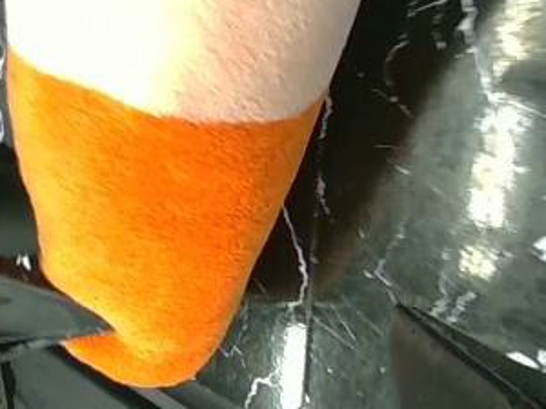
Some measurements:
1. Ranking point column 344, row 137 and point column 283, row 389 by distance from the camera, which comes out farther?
point column 283, row 389
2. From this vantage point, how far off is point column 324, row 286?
25.8 centimetres
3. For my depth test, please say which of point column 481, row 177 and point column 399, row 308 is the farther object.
point column 481, row 177
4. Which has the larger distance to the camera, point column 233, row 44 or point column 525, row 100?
point column 525, row 100
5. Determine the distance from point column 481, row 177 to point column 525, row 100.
2.5 centimetres
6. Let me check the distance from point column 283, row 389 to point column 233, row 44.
17.4 centimetres
